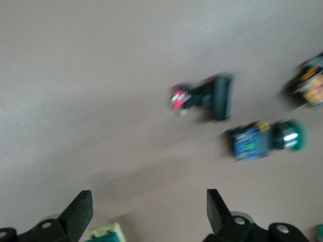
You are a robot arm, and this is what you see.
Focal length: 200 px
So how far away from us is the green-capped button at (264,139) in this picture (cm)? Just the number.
21.9
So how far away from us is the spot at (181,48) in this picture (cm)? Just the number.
21.8
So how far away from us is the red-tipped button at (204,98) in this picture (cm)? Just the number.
21.0
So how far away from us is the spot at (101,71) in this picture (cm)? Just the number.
21.9
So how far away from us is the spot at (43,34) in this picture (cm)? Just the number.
20.6
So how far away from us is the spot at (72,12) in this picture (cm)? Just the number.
20.3
